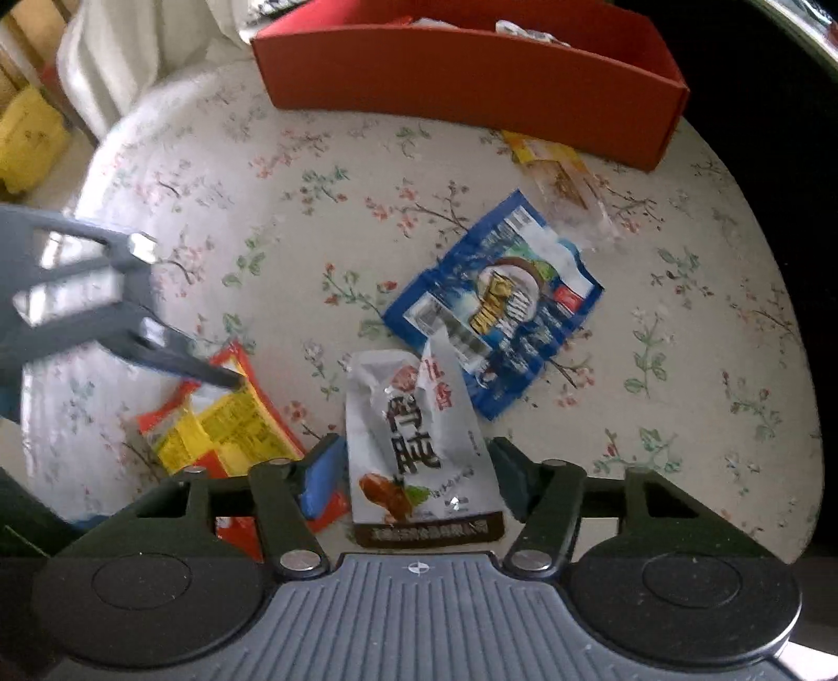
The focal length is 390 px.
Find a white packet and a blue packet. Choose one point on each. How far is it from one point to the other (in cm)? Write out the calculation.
White packet: at (423, 483), depth ≈ 15.0 cm
Blue packet: at (513, 289), depth ≈ 16.9 cm
Difference across the image ≈ 9.0 cm
Depth difference = 16.9 - 15.0 = 1.9 cm
Distance = √(difference across the image² + depth difference²) = √(9.0² + 1.9²) = 9.2 cm
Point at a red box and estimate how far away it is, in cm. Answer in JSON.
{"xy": [609, 95], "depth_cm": 16.6}
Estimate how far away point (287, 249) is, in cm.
20.3
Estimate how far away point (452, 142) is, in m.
0.222
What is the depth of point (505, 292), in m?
0.168
